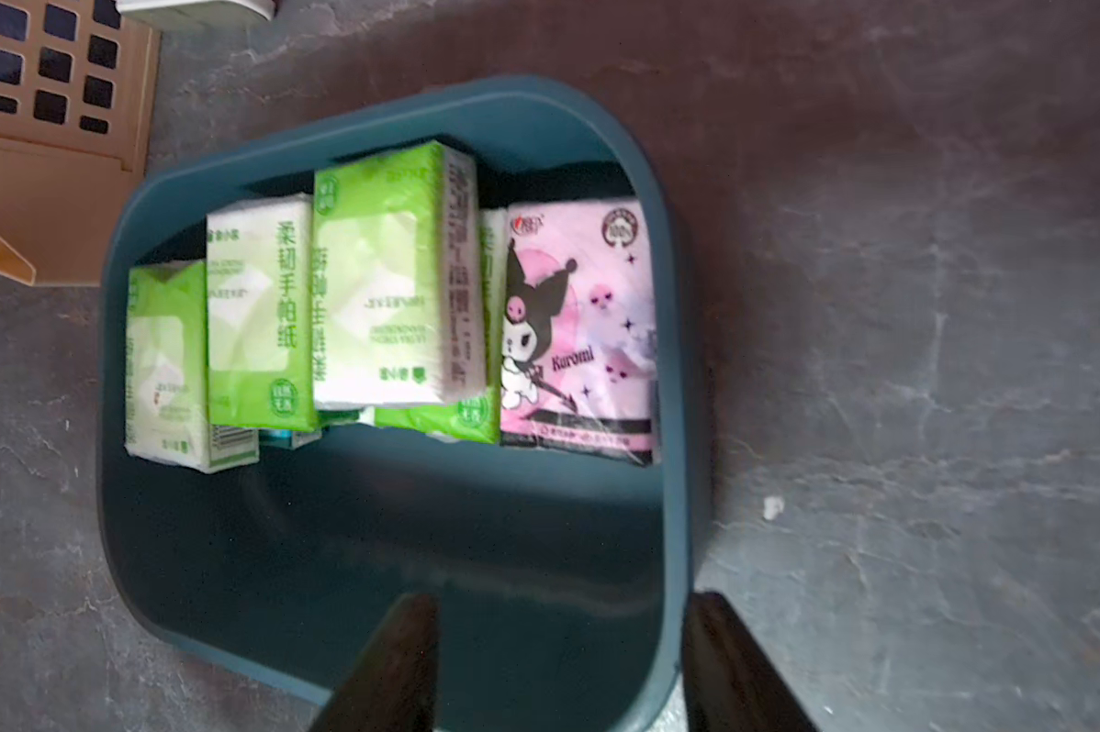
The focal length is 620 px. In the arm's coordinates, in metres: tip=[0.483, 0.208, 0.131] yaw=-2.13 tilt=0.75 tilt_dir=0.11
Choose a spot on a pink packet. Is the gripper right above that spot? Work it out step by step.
Pink packet: at (582, 339)
Going straight down, the gripper lands at: (662, 546)
Gap right in the image ~ -0.034 m
Gap up in the image ~ 0.043 m
Image right, in the arm's axes = (cos(yaw), sin(yaw)) = (cos(-2.13), sin(-2.13)) = (-0.531, -0.848)
Image up, in the arm's axes = (-sin(yaw), cos(yaw)) = (0.848, -0.531)
Move = gap right * image right + gap up * image up = -0.034 * (-0.531, -0.848) + 0.043 * (0.848, -0.531) = (0.055, 0.006) m
Target = tip + move = (0.483, 0.208) + (0.055, 0.006) = (0.538, 0.214) m
Distance to move = sqrt(0.055**2 + 0.006**2) = 0.055 m
Lined up (within 0.02 m)? 0.055 >= 0.02, so no
